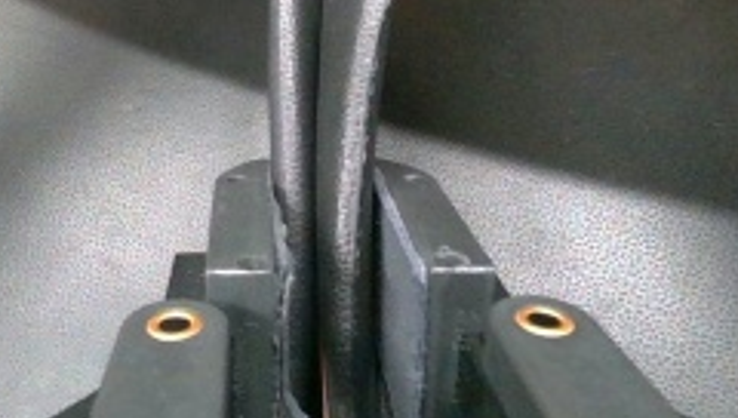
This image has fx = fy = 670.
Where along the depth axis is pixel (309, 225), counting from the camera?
Maybe 9.2 cm.
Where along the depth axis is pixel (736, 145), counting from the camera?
Maybe 14.2 cm.
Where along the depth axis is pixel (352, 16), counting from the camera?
Maybe 8.9 cm.
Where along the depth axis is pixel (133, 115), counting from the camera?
Maybe 15.1 cm.
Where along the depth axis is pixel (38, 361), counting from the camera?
Maybe 12.0 cm.
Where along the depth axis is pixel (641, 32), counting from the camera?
Maybe 15.9 cm.
